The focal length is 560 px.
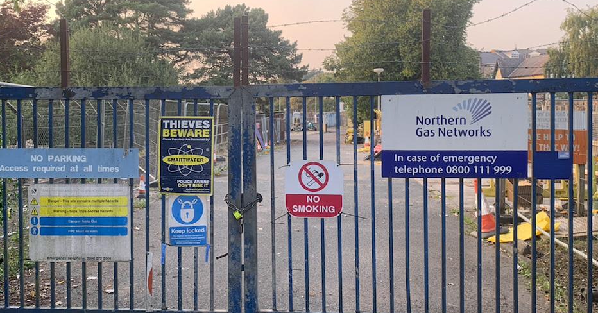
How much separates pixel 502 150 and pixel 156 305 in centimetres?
334

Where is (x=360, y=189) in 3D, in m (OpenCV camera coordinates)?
(1.48, 0.79, 13.58)

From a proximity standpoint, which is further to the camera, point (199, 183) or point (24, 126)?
point (24, 126)

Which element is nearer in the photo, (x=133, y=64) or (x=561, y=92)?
(x=561, y=92)

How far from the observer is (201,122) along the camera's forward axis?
424 centimetres

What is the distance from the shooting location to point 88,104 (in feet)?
50.9

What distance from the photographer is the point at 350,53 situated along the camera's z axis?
43.3 meters

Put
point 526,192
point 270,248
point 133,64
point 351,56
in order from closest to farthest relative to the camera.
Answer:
point 270,248
point 526,192
point 133,64
point 351,56

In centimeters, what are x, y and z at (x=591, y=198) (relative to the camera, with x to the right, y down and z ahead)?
(203, 29, 403)

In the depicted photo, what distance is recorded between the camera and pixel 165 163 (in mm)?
4257

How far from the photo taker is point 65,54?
14.1 ft

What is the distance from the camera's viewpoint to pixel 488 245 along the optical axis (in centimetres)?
810

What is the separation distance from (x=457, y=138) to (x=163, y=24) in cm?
3547

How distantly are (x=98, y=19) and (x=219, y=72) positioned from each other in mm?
8415

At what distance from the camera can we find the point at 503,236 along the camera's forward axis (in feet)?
27.2

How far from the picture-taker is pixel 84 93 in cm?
430

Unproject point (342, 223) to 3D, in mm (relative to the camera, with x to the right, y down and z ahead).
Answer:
(754, 1159, 9742)

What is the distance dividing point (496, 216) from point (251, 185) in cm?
191

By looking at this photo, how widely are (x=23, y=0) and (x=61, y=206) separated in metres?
3.20

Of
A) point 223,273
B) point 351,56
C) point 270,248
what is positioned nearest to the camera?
point 223,273

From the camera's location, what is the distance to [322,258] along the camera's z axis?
14.0ft

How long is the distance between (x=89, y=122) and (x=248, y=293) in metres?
10.9

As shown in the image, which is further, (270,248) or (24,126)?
(24,126)
